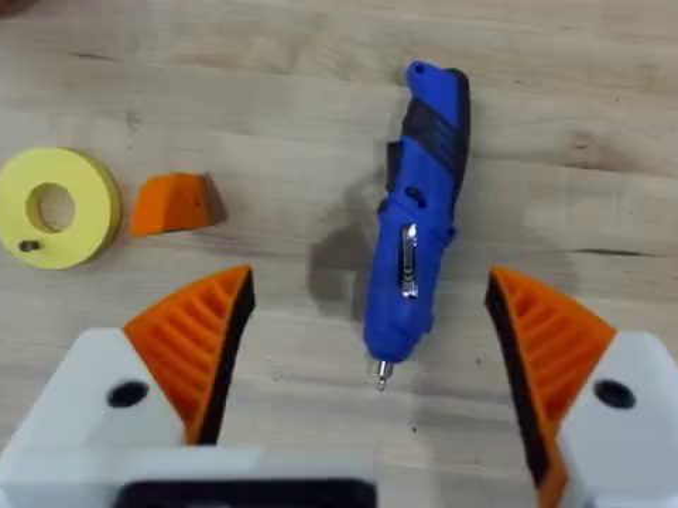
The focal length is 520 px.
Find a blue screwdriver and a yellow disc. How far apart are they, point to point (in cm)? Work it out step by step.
Blue screwdriver: at (420, 227), depth: about 34.7 cm
Yellow disc: at (55, 206), depth: about 39.2 cm
Difference in the image plane: about 27.2 cm
Depth difference = 39.2 - 34.7 = 4.5 cm
Total distance = sqrt(difference in the image plane^2 + depth difference^2) = sqrt(27.2^2 + 4.5^2) = 27.6 cm
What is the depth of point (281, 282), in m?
0.395
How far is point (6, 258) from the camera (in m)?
0.399
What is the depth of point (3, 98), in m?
0.388
